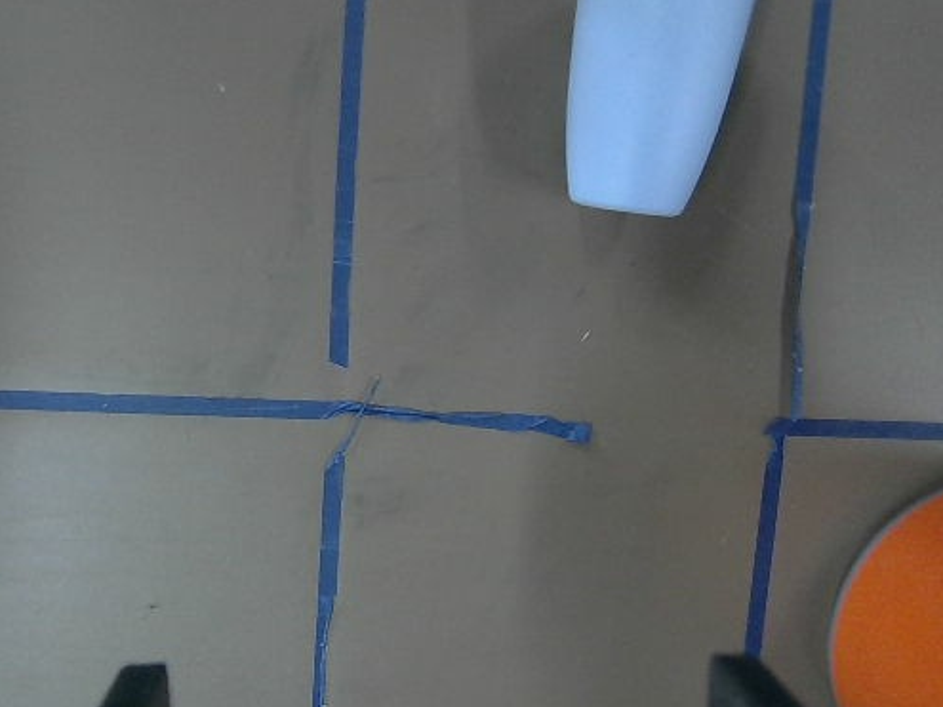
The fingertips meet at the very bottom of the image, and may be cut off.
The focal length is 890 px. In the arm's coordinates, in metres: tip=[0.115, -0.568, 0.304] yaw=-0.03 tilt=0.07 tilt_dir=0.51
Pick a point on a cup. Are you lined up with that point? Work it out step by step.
Cup: at (662, 20)
Where the gripper would land: (362, 432)
Offset right in the picture ≈ 0.129 m
Offset up in the picture ≈ 0.184 m
Picture right, in the arm's axes = (cos(yaw), sin(yaw)) = (cos(-0.03), sin(-0.03)) = (1.000, -0.030)
Picture up, in the arm's axes = (-sin(yaw), cos(yaw)) = (0.030, 1.000)
Move = offset right × picture right + offset up × picture up = 0.129 × (1.000, -0.030) + 0.184 × (0.030, 1.000) = (0.135, 0.180) m
Goal = tip + move = (0.115, -0.568) + (0.135, 0.180) = (0.250, -0.388) m
Length of the move = √(0.135² + 0.180²) = 0.225 m
Lined up (within 0.02 m)? 0.225 ≥ 0.02, so no
